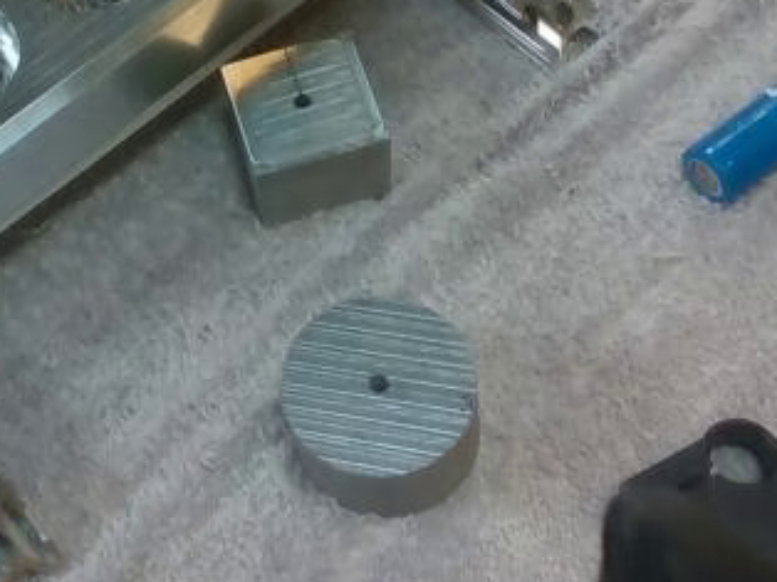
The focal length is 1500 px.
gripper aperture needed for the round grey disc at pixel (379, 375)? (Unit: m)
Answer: Close to 0.048 m.
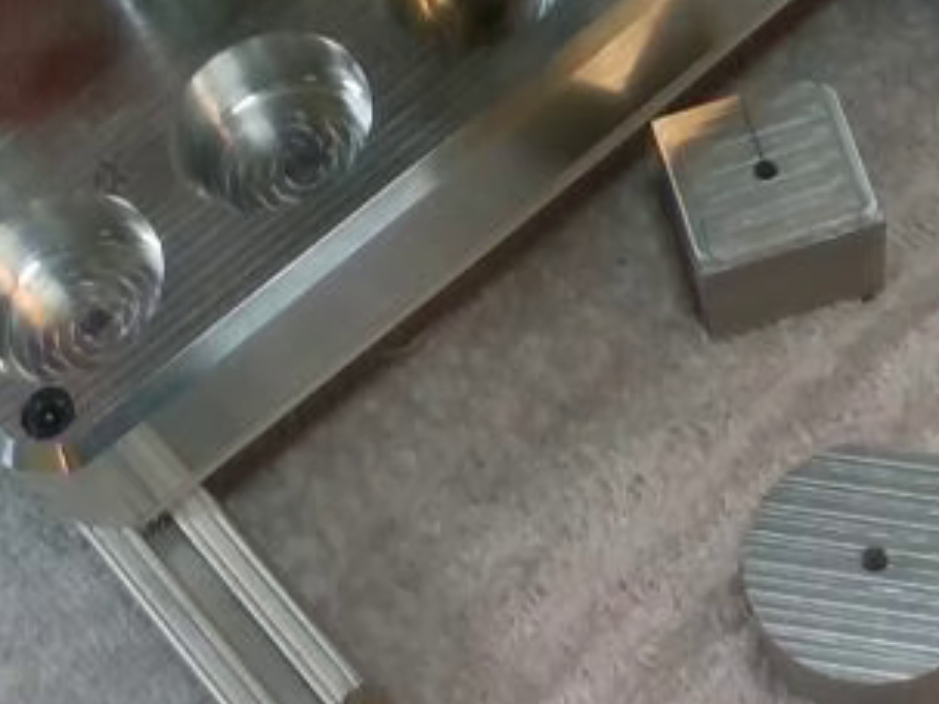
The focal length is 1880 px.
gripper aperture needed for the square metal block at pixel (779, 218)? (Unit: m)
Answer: Close to 0.039 m.
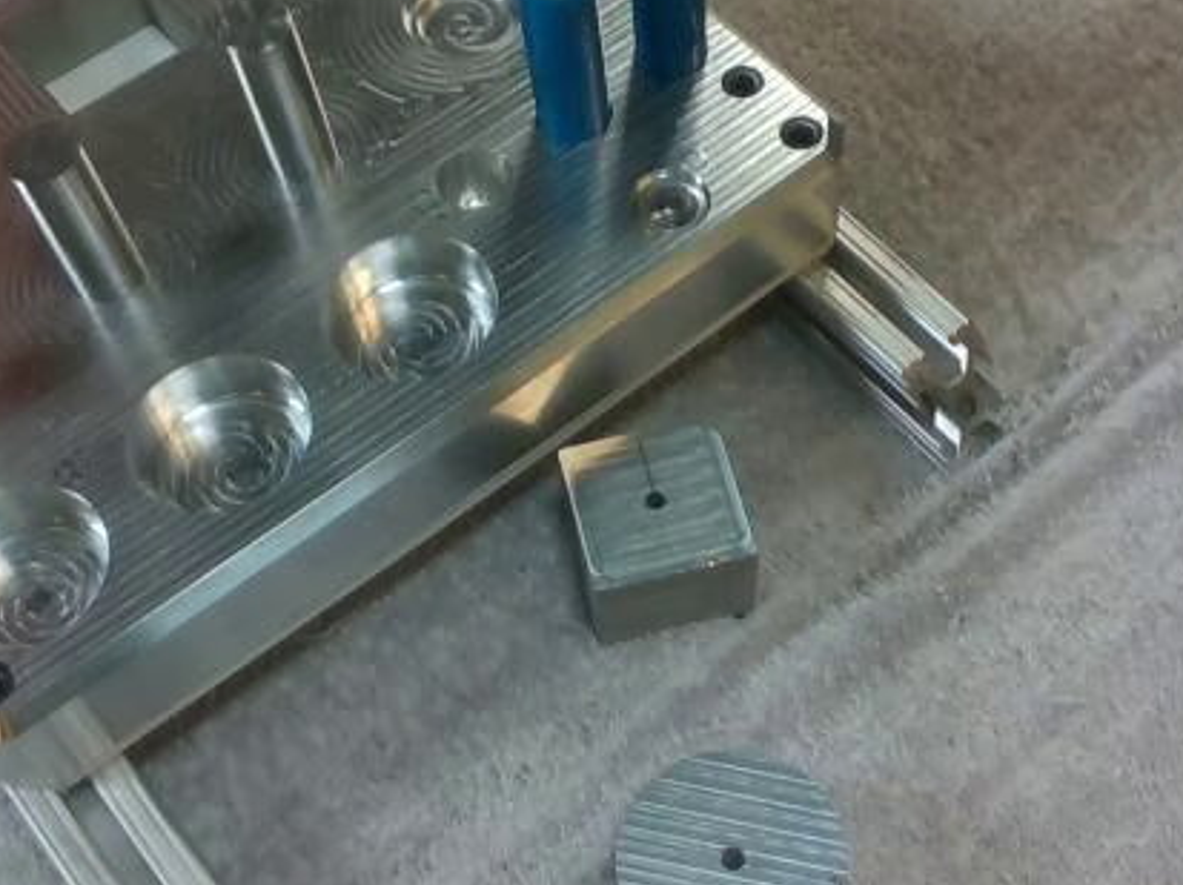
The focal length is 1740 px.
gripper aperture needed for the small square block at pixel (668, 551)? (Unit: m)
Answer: Close to 0.039 m.
